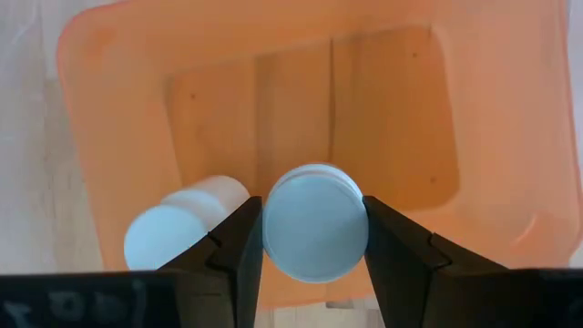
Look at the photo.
Between the white pill bottle @ [314, 232] and the spot at pixel [256, 128], the lens is nearest to the white pill bottle @ [314, 232].
The depth at the spot at pixel [258, 146] is eighteen centimetres.
The spot at pixel [258, 146] and the white pill bottle @ [314, 232] sit about nine centimetres from each other.
The distance from the camera to the spot at pixel [119, 244] is nineteen centimetres.
The distance between the lens and the spot at pixel [130, 166] is eighteen centimetres.
Looking through the camera, the spot at pixel [109, 228] is about nineteen centimetres away.
